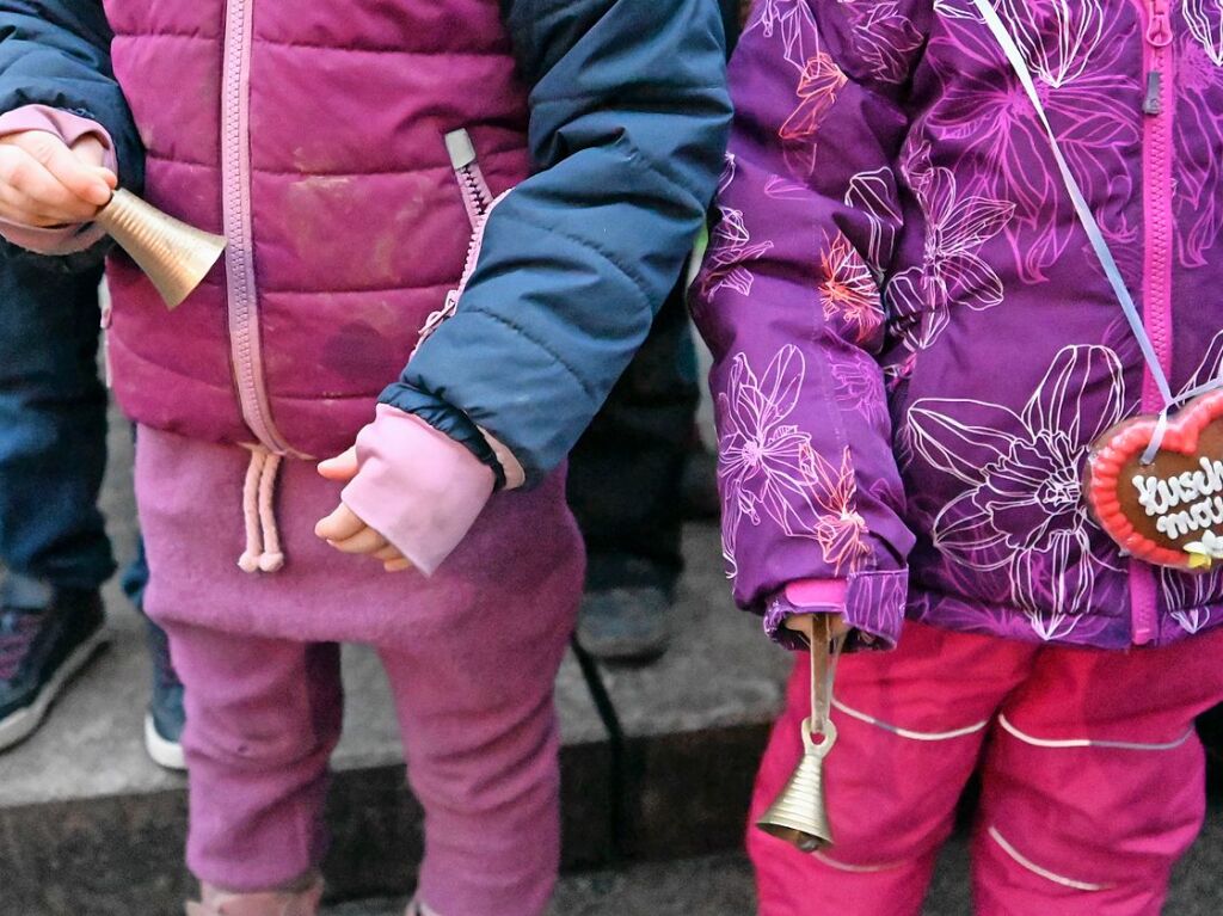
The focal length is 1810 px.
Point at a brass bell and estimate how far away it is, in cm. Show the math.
Position in the image: (810, 770)
Edges: (798, 847), (824, 614)
Size in the image = √((824 - 798)² + (847 - 614)²) = 234 px
Real size ≈ 12.4 cm
Depth = focal length × real size / size in the image = 1810 × 12.4 / 234 = 95.9 cm
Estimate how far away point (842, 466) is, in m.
0.961
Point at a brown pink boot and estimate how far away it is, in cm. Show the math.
Position in the image: (258, 902)
Edges: (188, 905), (321, 898)
Size in the image = √((321 - 188)² + (905 - 898)²) = 133 px
Real size ≈ 8.7 cm
Depth = focal length × real size / size in the image = 1810 × 8.7 / 133 = 118.4 cm
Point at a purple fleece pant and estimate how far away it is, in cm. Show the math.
Position in the image: (425, 655)
Edges: (136, 490), (554, 816)
Size in the image = √((554 - 136)² + (816 - 490)²) = 530 px
Real size ≈ 32.2 cm
Depth = focal length × real size / size in the image = 1810 × 32.2 / 530 = 110.0 cm
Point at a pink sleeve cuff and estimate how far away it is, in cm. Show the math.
Position in the image: (416, 487)
Edges: (374, 418), (455, 547)
Size in the image = √((455 - 374)² + (547 - 418)²) = 152 px
Real size ≈ 7.7 cm
Depth = focal length × real size / size in the image = 1810 × 7.7 / 152 = 91.7 cm
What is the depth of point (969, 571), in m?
1.001
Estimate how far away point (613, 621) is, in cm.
141.1
